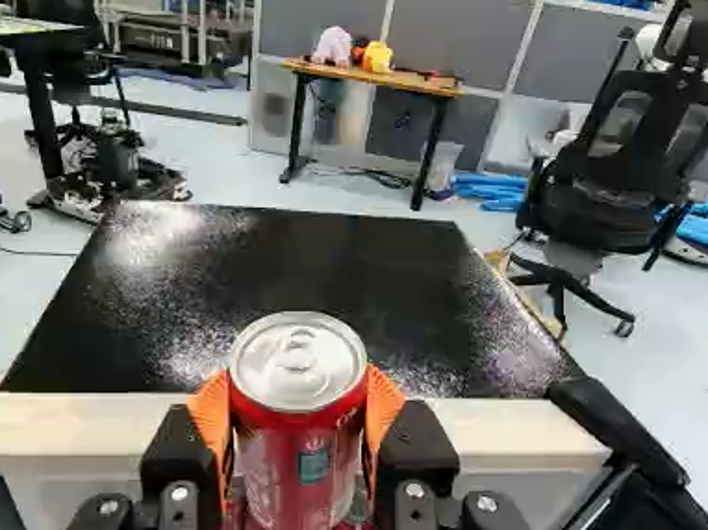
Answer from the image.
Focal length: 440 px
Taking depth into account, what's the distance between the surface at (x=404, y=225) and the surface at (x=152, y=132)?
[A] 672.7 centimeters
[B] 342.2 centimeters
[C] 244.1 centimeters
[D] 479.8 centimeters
B
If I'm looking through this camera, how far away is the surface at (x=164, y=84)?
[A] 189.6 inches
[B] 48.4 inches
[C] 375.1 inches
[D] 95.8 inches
A
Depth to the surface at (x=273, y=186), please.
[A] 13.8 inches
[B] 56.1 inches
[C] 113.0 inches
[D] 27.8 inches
C
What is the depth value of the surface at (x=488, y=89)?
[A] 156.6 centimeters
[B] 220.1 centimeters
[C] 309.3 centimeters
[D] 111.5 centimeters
C
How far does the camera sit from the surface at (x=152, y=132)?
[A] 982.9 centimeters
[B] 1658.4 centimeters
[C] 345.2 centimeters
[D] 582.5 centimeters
C
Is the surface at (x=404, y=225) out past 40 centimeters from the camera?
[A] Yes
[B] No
A
